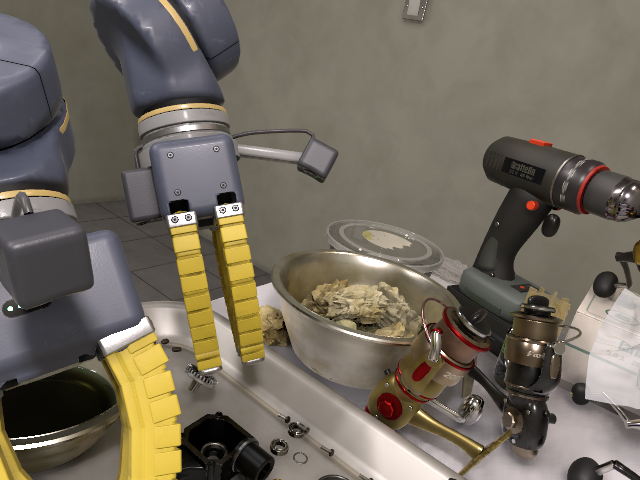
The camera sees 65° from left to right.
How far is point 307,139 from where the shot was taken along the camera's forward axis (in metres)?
2.145

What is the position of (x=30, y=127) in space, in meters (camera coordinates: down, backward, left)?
(-0.053, -0.236, 0.137)

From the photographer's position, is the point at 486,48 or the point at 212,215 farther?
the point at 486,48

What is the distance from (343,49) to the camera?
1.966 metres

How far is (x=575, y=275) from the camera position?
156.8 centimetres

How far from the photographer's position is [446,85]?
5.683 feet

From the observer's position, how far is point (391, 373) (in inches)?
14.99

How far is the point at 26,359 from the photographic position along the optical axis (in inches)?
8.34

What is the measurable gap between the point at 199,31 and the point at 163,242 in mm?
2298

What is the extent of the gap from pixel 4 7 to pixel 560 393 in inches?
102.46

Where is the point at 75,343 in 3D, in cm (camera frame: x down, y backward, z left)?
(4.6, -22.1, 10.9)

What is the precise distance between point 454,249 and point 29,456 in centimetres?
167.0

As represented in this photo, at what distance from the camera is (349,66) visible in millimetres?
1961

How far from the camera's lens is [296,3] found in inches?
81.61

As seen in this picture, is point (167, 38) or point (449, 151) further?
point (449, 151)

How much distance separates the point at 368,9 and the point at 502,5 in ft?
1.666

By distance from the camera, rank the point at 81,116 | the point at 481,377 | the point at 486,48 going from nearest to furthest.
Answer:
1. the point at 481,377
2. the point at 486,48
3. the point at 81,116

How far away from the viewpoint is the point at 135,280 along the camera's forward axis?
6.848 ft

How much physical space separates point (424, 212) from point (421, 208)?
0.019 metres

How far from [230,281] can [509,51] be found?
1562mm

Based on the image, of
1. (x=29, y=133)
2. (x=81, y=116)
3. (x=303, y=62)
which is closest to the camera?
(x=29, y=133)

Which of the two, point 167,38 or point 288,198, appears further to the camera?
point 288,198

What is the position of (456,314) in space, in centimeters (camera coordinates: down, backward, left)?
(5.3, -35.5, -9.7)
